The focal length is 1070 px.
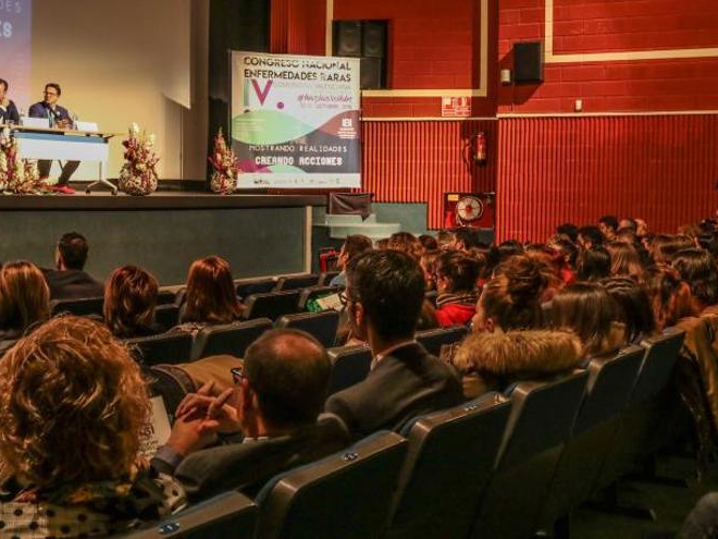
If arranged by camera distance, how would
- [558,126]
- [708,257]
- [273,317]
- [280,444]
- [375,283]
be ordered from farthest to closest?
[558,126]
[273,317]
[708,257]
[375,283]
[280,444]

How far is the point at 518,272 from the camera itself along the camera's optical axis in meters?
3.62

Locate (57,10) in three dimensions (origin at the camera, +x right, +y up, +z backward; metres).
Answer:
(-3.46, 2.97, -12.37)

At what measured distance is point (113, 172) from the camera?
1310cm

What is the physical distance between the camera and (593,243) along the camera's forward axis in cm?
772

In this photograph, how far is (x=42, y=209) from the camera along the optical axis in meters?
8.52

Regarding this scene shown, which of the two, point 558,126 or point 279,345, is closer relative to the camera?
point 279,345

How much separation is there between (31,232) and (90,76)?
4.89m

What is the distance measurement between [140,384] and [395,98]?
12975 millimetres

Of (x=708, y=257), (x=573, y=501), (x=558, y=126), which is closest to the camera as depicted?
(x=573, y=501)

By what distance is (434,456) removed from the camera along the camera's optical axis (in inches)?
89.5

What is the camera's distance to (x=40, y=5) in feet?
39.9

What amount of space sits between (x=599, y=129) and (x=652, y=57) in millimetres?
1046

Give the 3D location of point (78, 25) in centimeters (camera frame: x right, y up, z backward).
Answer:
(-328, 285, -1264)

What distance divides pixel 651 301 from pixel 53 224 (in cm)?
570

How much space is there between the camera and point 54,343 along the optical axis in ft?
5.53

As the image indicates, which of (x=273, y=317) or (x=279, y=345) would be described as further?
(x=273, y=317)

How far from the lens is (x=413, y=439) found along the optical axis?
87.4 inches

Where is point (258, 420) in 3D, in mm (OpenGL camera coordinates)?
(-207, -311, -2211)

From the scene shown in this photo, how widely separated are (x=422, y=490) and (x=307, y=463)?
30 centimetres

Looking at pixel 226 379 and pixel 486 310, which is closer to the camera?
pixel 226 379

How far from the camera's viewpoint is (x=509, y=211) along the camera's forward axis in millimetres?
13676

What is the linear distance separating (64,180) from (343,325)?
22.1 ft
